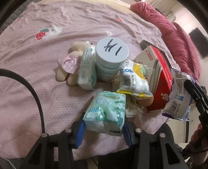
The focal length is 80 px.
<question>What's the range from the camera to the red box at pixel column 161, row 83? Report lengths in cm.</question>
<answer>17.9 cm.</answer>
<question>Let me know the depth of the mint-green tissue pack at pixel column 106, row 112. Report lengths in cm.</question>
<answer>9.4 cm.</answer>
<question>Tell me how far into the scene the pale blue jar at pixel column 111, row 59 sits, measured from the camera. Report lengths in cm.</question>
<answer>11.0 cm.</answer>
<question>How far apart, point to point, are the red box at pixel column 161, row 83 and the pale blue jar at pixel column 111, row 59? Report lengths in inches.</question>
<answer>6.1 in.</answer>
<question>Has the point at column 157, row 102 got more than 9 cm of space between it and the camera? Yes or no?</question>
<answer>Yes.</answer>
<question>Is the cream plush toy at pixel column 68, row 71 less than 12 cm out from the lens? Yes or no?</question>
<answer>No.</answer>
